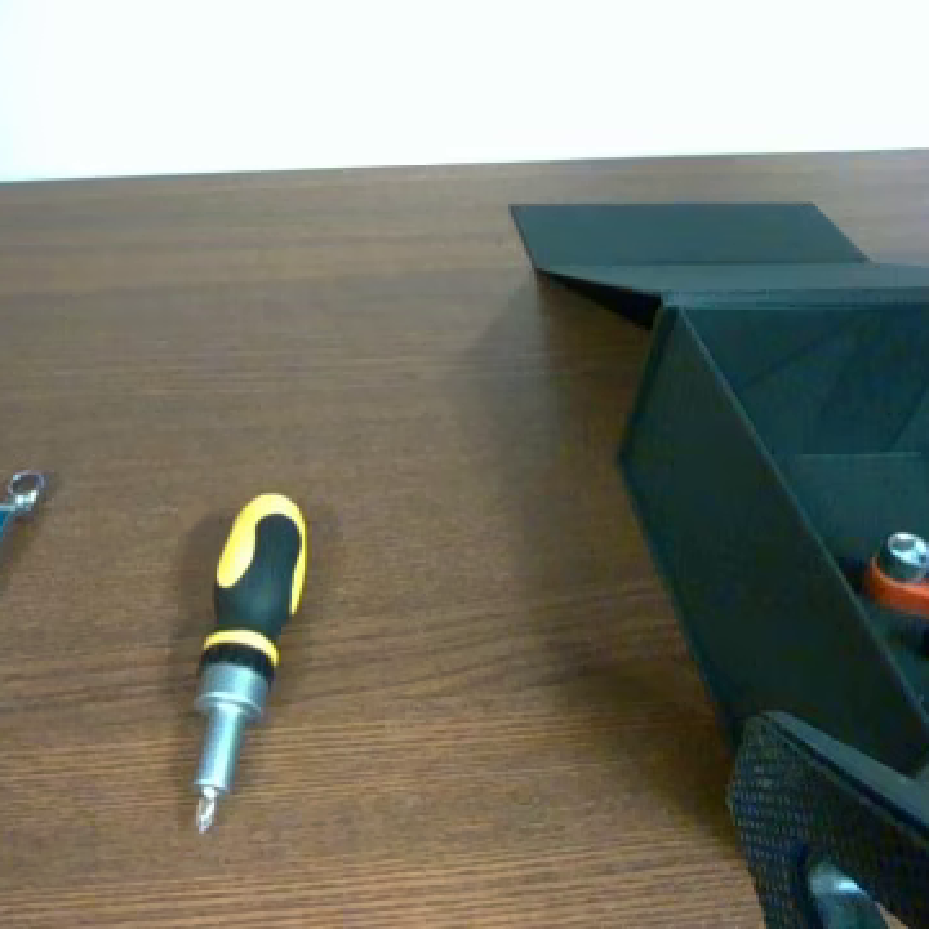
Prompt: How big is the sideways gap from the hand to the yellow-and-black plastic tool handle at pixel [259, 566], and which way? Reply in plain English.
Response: The sideways correction needed to align the end effector with the yellow-and-black plastic tool handle at pixel [259, 566] is 28 millimetres to the left.

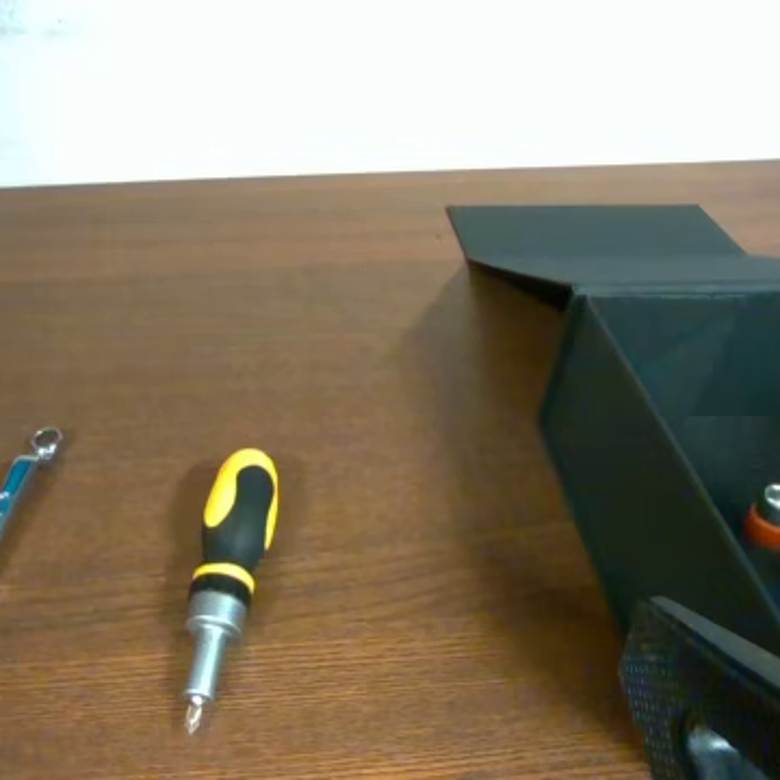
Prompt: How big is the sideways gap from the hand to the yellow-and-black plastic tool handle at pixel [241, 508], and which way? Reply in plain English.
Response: The sideways correction needed to align the end effector with the yellow-and-black plastic tool handle at pixel [241, 508] is 22 millimetres to the left.

